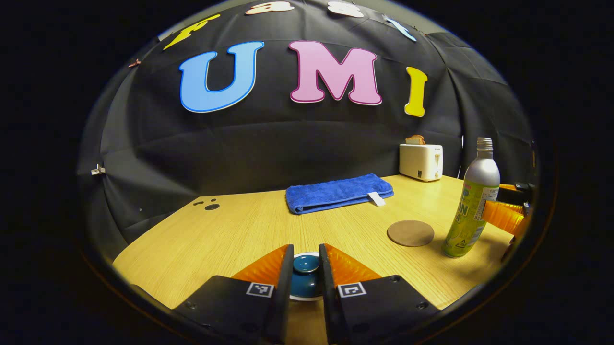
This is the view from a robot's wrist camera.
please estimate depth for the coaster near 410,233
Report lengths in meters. Estimated at 0.220 m.
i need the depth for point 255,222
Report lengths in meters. Roughly 0.329 m from the viewpoint.
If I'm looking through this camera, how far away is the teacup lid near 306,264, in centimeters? The camera is 11.5 cm from the teacup lid near 306,264.
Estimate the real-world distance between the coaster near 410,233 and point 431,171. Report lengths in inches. roughly 17.0 in
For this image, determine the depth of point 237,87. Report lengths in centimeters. About 40.8 cm from the camera.
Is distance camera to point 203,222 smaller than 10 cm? No
